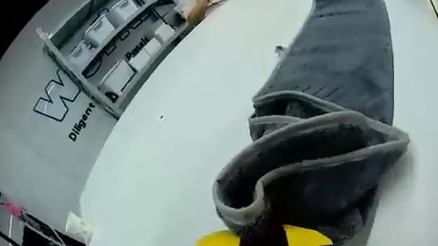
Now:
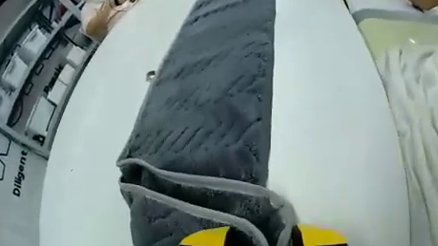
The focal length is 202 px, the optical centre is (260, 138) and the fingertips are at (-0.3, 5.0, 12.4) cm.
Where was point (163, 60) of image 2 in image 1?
[295, 38]
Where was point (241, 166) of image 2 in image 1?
[375, 116]
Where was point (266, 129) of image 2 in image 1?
[391, 101]
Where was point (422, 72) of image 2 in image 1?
out of view
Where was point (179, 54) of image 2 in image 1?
[311, 37]
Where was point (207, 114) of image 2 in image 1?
[343, 80]
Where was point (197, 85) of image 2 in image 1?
[331, 59]
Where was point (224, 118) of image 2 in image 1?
[359, 84]
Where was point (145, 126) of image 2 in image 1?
[280, 81]
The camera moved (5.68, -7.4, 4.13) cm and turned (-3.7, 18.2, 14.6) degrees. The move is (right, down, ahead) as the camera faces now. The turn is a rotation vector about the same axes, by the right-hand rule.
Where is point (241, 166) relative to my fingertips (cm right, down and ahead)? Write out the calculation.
In image 1: (375, 116)
Lens distortion: too large to triangulate
Estimated depth ≈ 15.1 cm
Right of the camera = (x - centre x) × depth / focal length = (241 - 260) × 15.1 / 202 = -1.4 cm
Down from the camera = (y - centre y) × depth / focal length = (166 - 138) × 15.1 / 202 = 2.1 cm
From the fingertips = (right, down, depth) - fingertips = (-1.4, 2.1, 15.1) - (-0.3, 5.0, 12.4) = (-1.1, -2.9, 2.7) cm
Between the fingers? no
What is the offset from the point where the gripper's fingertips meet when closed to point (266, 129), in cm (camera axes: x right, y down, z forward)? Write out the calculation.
In image 1: (391, 101)
Lens distortion: too large to triangulate
Estimated depth ≈ 16.4 cm
Right of the camera = (x - centre x) × depth / focal length = (266 - 260) × 16.4 / 202 = 0.5 cm
Down from the camera = (y - centre y) × depth / focal length = (129 - 138) × 16.4 / 202 = -0.7 cm
From the fingertips = (right, down, depth) - fingertips = (0.5, -0.7, 16.4) - (-0.3, 5.0, 12.4) = (0.8, -5.7, 4.0) cm
Between the fingers? no
